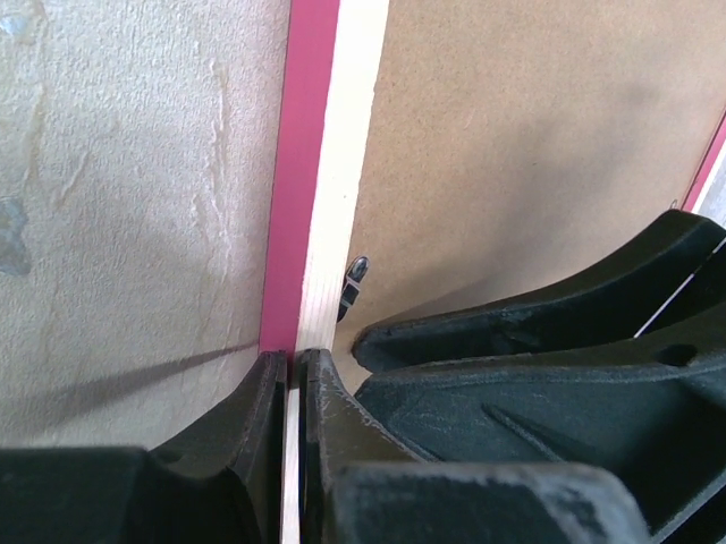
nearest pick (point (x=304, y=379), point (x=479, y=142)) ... Point (x=304, y=379).
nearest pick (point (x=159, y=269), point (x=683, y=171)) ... Point (x=159, y=269).
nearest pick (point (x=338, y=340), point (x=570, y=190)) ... Point (x=338, y=340).
